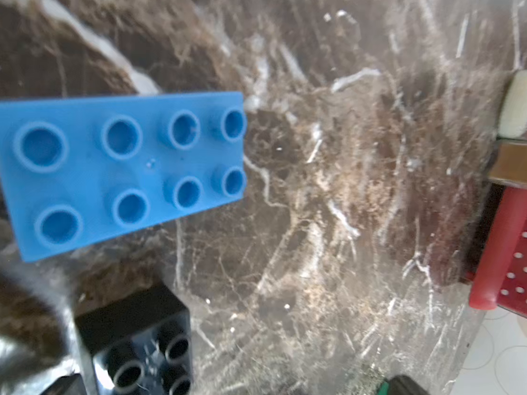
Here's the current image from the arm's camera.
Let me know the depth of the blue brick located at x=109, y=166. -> 8 cm.
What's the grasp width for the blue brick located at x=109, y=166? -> 3 cm.
